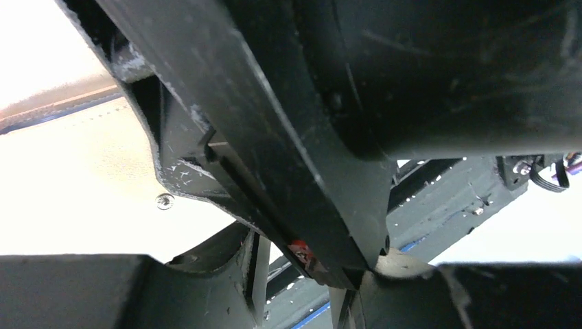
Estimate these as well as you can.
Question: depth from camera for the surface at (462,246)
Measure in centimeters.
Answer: 32.3 cm.

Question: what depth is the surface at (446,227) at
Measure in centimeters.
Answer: 28.2 cm.

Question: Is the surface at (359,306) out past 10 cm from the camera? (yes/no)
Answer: No.

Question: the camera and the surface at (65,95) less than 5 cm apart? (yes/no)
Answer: No.

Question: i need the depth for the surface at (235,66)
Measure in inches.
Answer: 1.1 in.

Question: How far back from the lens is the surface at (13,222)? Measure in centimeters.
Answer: 13.6 cm.

